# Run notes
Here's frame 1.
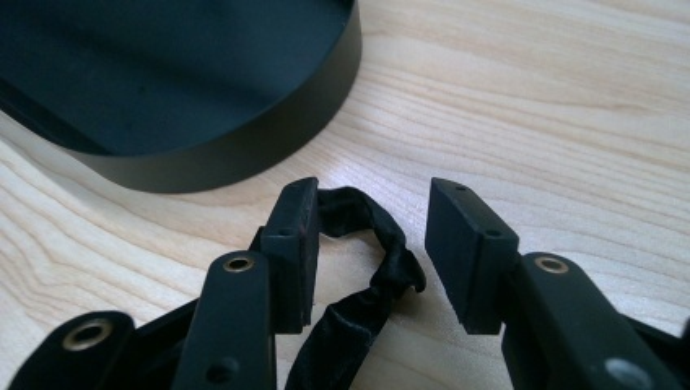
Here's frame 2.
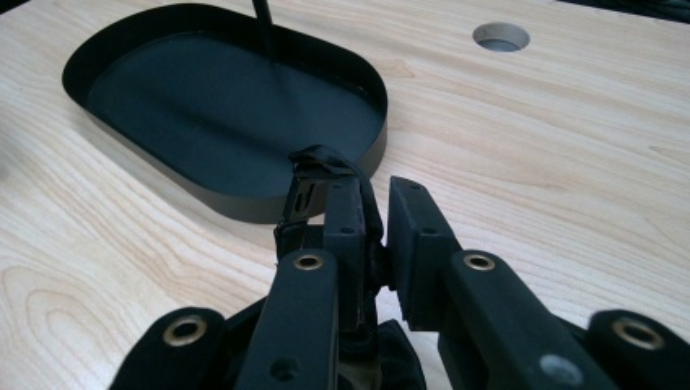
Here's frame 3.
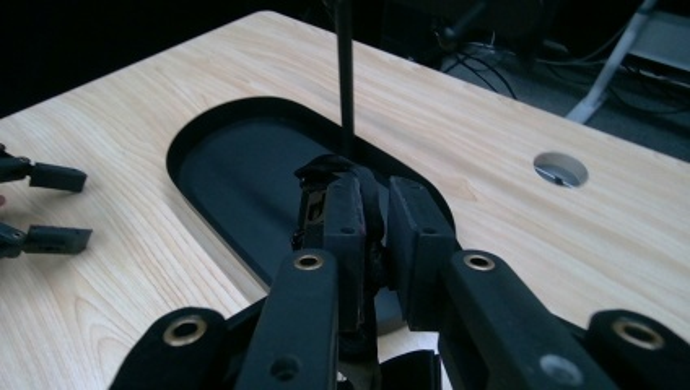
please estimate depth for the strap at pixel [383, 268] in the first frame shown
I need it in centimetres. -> 9.7 cm
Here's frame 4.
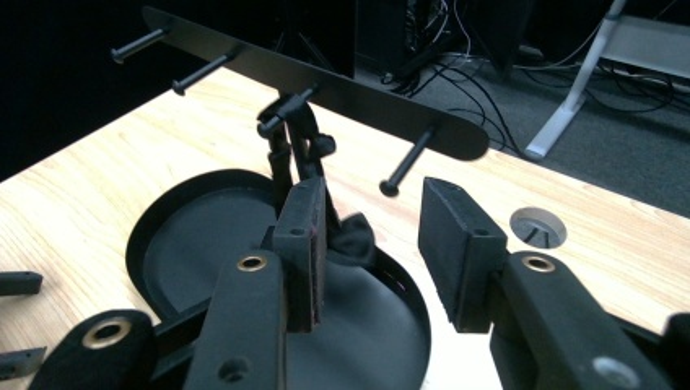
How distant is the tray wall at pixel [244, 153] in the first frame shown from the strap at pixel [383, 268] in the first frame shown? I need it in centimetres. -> 6.7 cm
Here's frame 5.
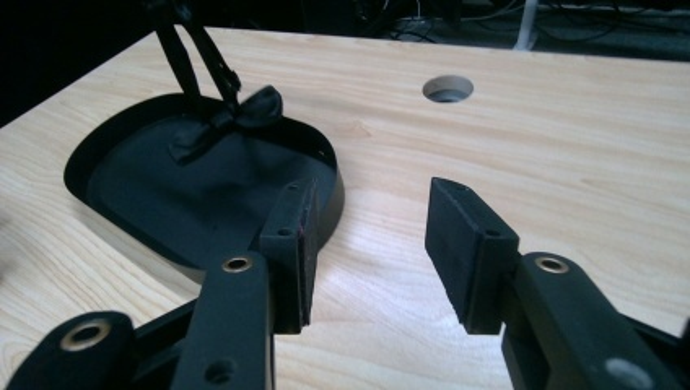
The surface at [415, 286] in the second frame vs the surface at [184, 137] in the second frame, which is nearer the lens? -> the surface at [415, 286] in the second frame
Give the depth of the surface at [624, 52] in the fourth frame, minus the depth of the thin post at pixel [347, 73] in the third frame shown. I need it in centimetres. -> 98.9 cm
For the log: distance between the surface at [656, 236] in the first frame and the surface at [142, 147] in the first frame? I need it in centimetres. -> 20.1 cm
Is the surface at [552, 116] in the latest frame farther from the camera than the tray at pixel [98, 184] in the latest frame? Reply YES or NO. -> NO
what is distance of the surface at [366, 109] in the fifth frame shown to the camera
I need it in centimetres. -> 35.7 cm
